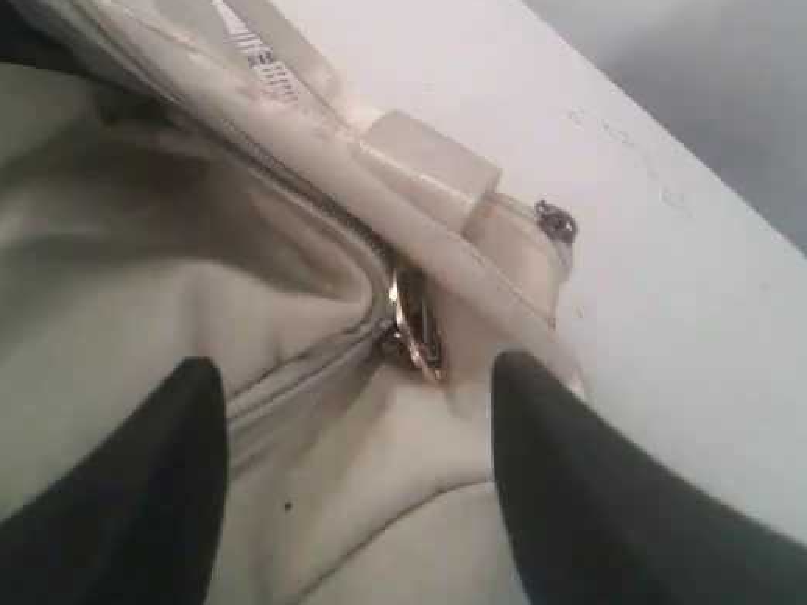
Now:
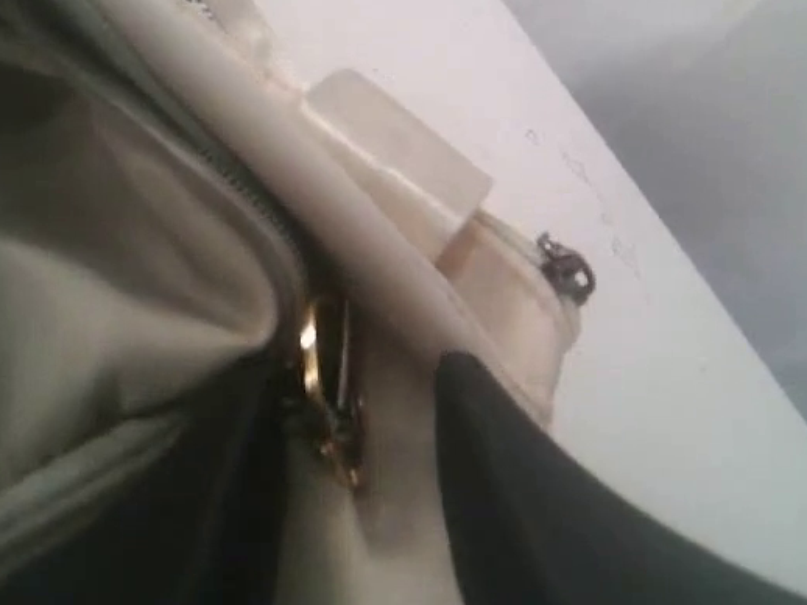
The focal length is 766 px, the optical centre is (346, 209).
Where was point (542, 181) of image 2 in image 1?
[589, 154]
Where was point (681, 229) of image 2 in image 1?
[736, 170]
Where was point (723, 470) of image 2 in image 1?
[798, 372]
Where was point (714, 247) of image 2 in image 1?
[768, 179]
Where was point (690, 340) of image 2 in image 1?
[750, 266]
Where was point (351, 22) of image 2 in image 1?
[399, 57]
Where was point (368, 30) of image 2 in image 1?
[414, 60]
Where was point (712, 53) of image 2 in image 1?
[724, 10]
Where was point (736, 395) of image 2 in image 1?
[801, 306]
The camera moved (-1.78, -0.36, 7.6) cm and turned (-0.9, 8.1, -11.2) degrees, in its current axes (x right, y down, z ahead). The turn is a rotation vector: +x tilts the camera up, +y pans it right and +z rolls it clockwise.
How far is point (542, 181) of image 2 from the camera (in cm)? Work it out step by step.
Same point in image 1: (589, 154)
Lens distortion: small
With the camera's turn undone = (589, 154) rotated by (0.9, -8.1, 11.2) degrees = (482, 180)
Parallax in x = 482 - 542 = -60 px
Pixels from centre = 482 - 346 = 136 px
Depth = (focal length * move right - pixels from centre * move ahead) / parallax = (766 * (-1.78) - 136 * 7.6) / (-60) = (-1363.48 - 1033.6) / (-60) = -2397.08 / (-60) = 40.0 cm
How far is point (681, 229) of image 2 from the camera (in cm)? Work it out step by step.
Same point in image 1: (736, 170)
Lens distortion: small
With the camera's turn undone = (736, 170) rotated by (0.9, -8.1, 11.2) degrees = (610, 223)
Parallax in x = 610 - 681 = -71 px
Pixels from centre = 610 - 346 = 264 px
Depth = (focal length * move right - pixels from centre * move ahead) / parallax = (766 * (-1.78) - 264 * 7.6) / (-71) = (-1363.48 - 2006.4) / (-71) = -3369.88 / (-71) = 47.5 cm
